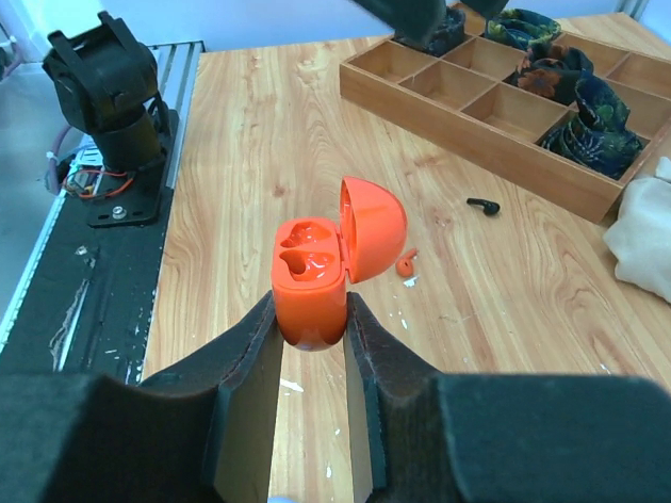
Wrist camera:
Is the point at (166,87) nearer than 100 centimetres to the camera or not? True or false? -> true
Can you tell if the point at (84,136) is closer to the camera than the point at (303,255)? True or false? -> false
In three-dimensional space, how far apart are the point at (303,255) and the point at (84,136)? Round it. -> around 53 centimetres
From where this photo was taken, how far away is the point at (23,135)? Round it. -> around 53 centimetres
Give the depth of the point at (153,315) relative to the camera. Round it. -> around 35 centimetres
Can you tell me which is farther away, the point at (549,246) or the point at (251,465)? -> the point at (549,246)
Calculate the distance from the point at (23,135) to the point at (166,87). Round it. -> around 19 centimetres
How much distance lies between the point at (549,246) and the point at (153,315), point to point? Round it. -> around 36 centimetres
